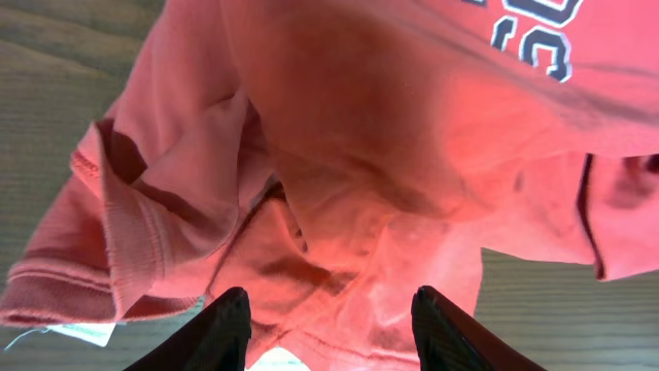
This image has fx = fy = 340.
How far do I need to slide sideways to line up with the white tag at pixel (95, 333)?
0.117 m to the left
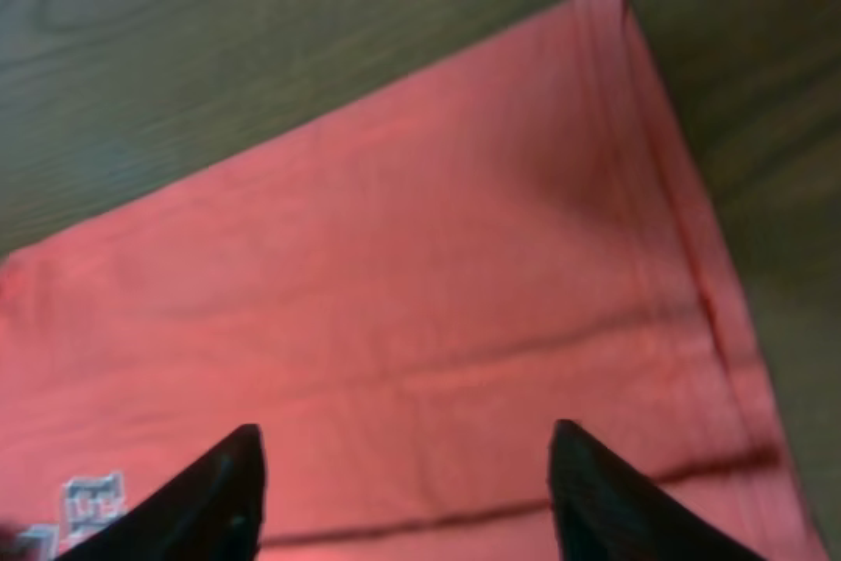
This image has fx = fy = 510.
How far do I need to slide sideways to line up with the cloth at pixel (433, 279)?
0.013 m to the right
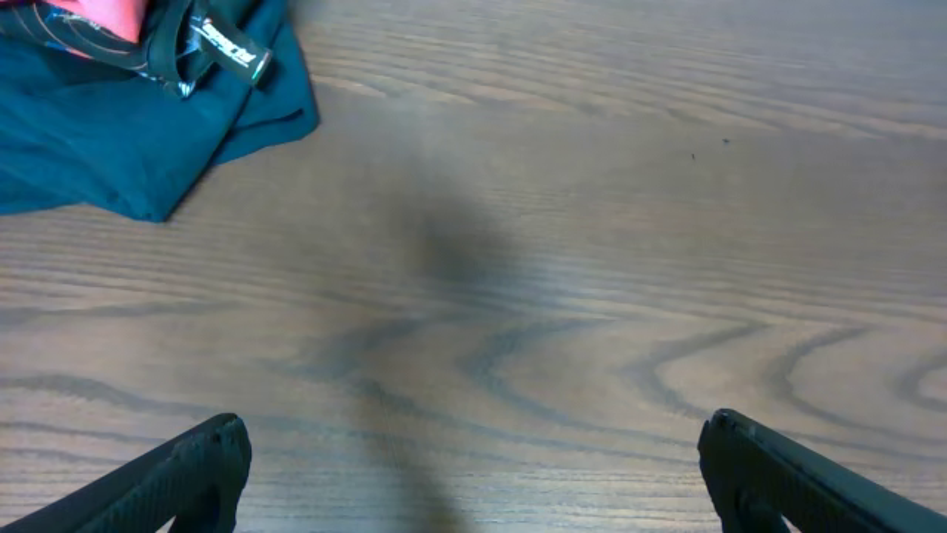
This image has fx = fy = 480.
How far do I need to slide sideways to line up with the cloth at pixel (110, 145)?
0.218 m to the left
